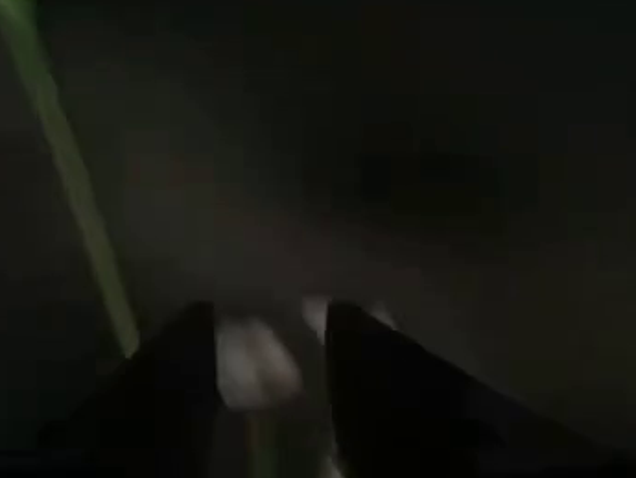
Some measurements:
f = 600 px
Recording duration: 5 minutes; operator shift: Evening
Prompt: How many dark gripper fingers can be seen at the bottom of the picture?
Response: There are two dark gripper fingers.

Prompt: Is the green stem at (58, 128) nearer than 0.1 metres to the camera or not?
Response: no

Prompt: The green stem at (58, 128) is how far from the surface at (257, 290)?
Response: about 0.113 metres

Prompt: How far away from the viewer does the surface at (319, 358) sit?
Response: about 0.252 metres

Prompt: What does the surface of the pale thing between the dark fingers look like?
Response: Blurry, with soft lighter and darker streaks

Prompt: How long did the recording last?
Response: The recording lasted 5 minutes.

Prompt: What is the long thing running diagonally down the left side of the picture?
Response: A thin green stem-like strip

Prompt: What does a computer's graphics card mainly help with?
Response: It mainly helps the computer draw images and video for the screen.

